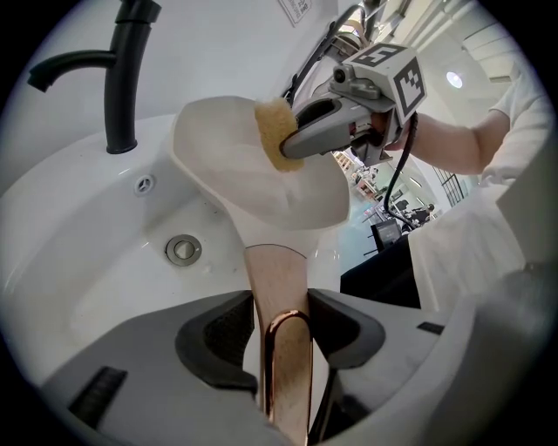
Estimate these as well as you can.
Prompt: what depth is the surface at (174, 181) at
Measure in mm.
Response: 174mm

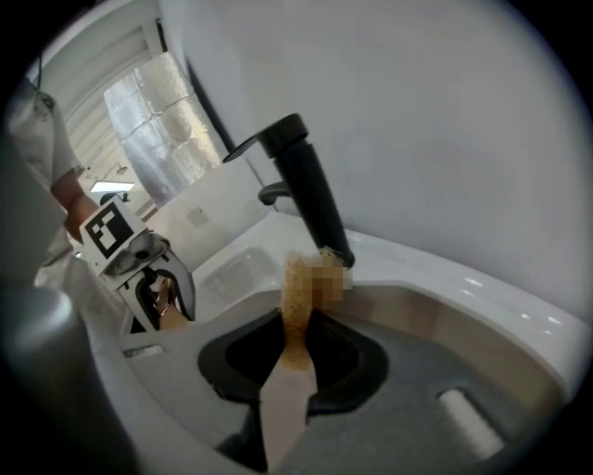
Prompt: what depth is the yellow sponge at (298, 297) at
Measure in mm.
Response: 98mm

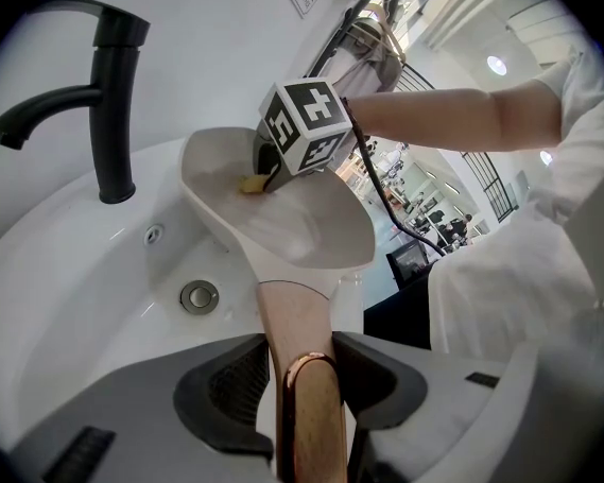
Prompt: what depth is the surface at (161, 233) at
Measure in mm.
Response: 165mm

